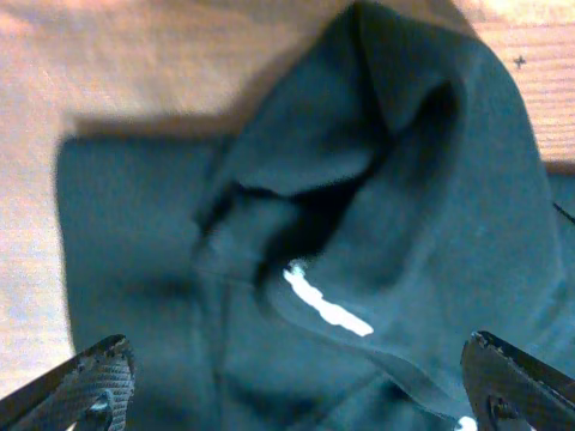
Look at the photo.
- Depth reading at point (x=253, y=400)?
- Approx. 197 millimeters
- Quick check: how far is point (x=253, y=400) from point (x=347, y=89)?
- Approx. 159 millimeters
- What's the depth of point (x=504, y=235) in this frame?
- Approx. 172 millimeters
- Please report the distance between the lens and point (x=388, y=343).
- Approx. 172 millimeters
